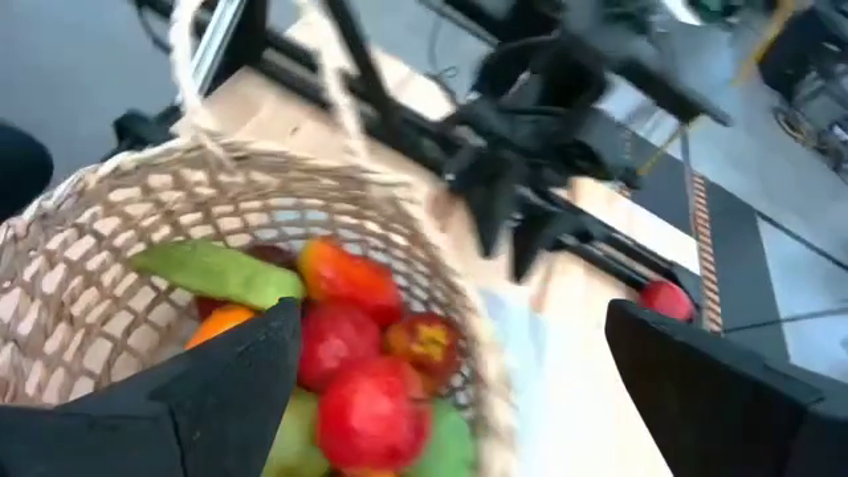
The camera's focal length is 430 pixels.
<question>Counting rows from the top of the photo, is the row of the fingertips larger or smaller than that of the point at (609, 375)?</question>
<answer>smaller</answer>
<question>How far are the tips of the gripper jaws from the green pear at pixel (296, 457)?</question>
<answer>9.4 inches</answer>
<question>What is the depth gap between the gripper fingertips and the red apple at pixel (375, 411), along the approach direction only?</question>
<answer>5.1 inches</answer>
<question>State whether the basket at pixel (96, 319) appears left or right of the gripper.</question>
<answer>left</answer>
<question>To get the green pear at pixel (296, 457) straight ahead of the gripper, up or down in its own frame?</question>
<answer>down</answer>
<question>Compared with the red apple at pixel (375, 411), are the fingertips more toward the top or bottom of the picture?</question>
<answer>top</answer>
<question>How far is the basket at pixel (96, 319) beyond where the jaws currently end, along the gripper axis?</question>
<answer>6.2 inches</answer>
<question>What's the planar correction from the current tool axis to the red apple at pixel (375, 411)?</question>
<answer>1.6 inches to the left / 5.8 inches down</answer>
